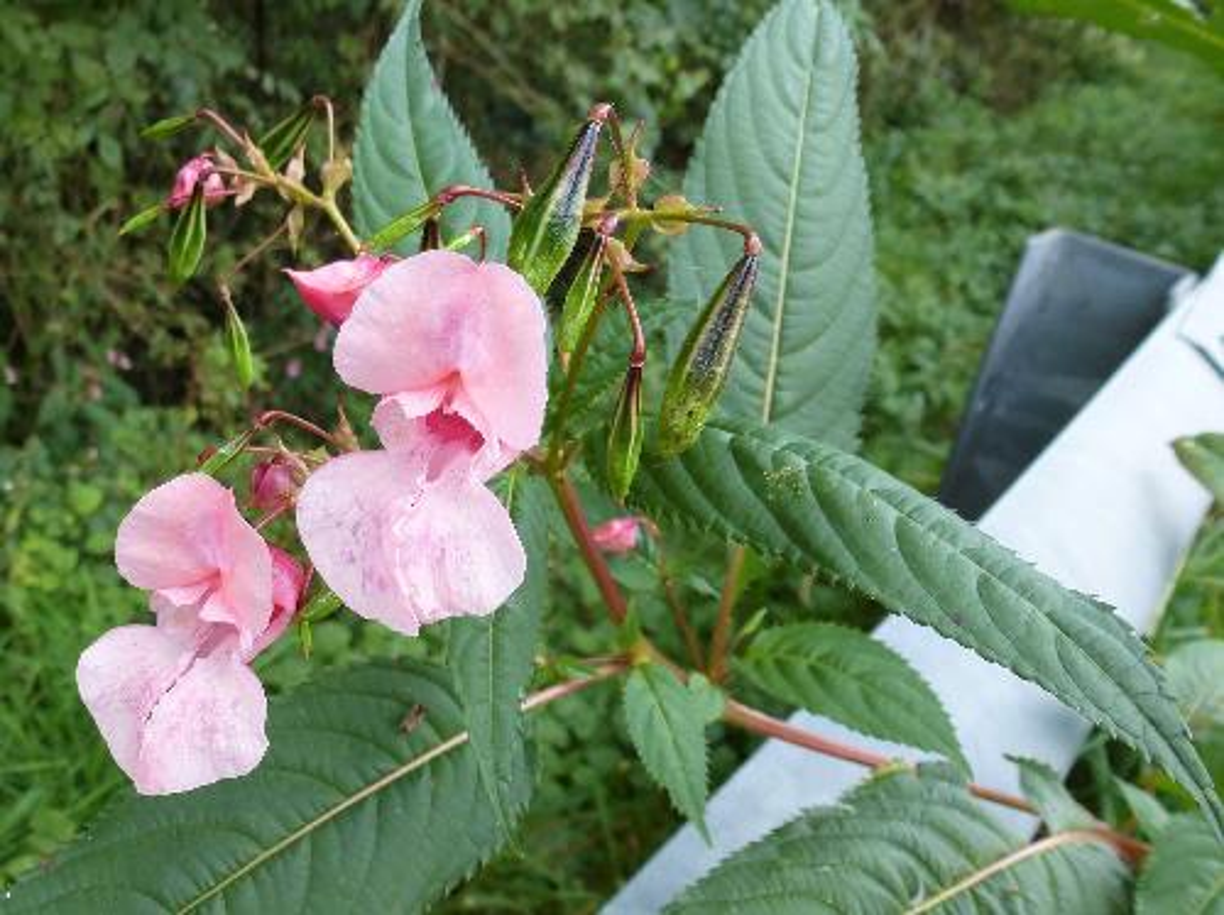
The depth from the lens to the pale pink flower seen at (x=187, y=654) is 21.6cm.
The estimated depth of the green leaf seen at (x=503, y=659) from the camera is 23.7cm.
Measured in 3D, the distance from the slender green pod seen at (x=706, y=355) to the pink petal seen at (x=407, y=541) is 4.1cm.
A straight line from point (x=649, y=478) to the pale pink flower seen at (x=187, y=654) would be 6.1cm long.
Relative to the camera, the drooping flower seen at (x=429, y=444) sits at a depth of 20.7cm.
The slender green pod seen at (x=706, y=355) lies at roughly 21.9cm from the camera.
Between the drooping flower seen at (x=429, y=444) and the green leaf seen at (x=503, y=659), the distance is 3.9cm.
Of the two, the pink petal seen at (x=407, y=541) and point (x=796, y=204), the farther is point (x=796, y=204).
